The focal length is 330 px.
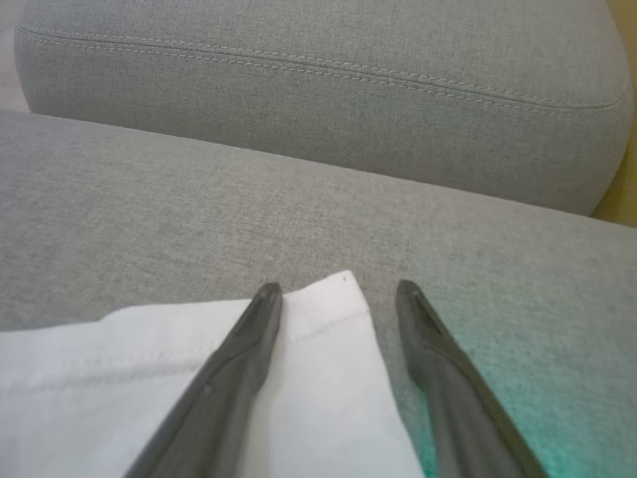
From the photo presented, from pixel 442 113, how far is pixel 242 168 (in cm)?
14.9

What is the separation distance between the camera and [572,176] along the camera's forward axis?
227 millimetres

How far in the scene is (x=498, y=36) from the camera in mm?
228

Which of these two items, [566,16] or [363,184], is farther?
[566,16]

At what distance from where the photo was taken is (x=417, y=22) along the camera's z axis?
22.5 cm

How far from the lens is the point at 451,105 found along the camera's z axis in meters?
0.22

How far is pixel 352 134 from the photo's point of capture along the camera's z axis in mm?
231

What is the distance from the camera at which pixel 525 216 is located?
0.13 meters

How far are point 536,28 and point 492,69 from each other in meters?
0.05

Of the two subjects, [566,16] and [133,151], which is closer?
[133,151]

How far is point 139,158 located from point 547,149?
24.8cm

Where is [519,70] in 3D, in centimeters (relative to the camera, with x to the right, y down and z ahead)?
(13.7, -11.5, 22.2)

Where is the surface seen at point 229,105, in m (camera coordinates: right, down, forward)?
(-0.061, -0.091, 0.235)

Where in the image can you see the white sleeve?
[107, 371]

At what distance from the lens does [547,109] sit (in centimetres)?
22.1

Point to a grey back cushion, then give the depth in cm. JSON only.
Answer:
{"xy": [320, 99], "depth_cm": 22.4}

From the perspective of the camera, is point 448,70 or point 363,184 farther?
point 448,70

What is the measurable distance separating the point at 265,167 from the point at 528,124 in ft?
0.61

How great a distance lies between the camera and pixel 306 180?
0.14m
